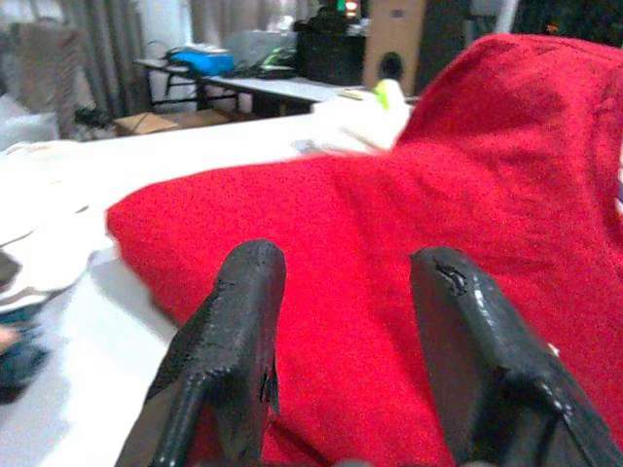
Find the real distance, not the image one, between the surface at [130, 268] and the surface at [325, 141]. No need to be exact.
Roughly 0.42 meters
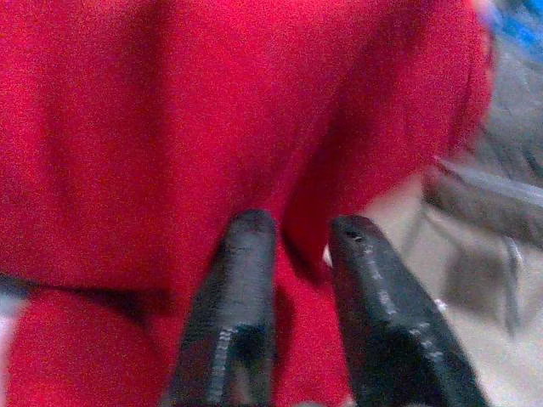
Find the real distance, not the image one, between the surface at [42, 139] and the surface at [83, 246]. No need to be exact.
Roughly 0.03 meters
